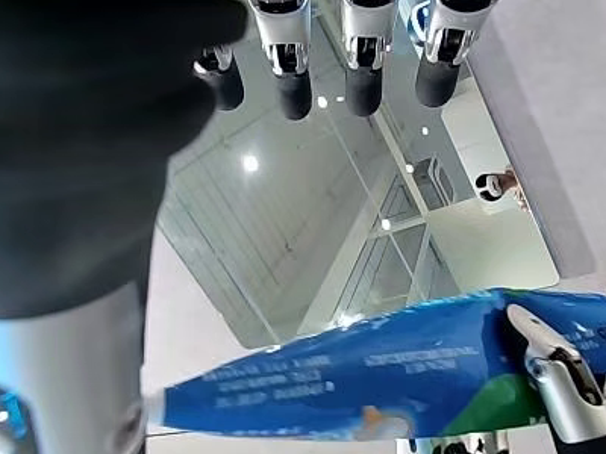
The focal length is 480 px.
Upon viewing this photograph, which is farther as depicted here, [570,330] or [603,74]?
[603,74]

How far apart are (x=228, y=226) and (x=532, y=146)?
0.51 m

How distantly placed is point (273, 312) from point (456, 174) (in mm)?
440

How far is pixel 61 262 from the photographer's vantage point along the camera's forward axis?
0.206 ft

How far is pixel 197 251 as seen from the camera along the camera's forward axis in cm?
88.3

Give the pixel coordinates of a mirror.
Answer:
[302,218]

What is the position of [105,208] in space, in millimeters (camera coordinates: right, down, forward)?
(-26, -2, 63)

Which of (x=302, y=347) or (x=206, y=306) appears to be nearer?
(x=302, y=347)

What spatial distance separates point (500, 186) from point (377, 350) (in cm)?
41.6

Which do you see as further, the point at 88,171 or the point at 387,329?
the point at 387,329

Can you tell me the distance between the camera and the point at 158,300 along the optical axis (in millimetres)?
950

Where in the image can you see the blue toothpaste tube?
(391, 371)

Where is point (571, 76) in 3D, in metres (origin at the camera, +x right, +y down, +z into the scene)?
(0.308, -0.172, 0.528)

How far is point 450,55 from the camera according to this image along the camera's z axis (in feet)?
0.54

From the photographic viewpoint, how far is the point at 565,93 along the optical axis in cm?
53.8

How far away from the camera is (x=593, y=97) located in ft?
1.74

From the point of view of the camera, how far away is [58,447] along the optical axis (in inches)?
3.46

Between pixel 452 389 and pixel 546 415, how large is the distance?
65mm

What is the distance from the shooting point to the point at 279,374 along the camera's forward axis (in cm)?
27.3
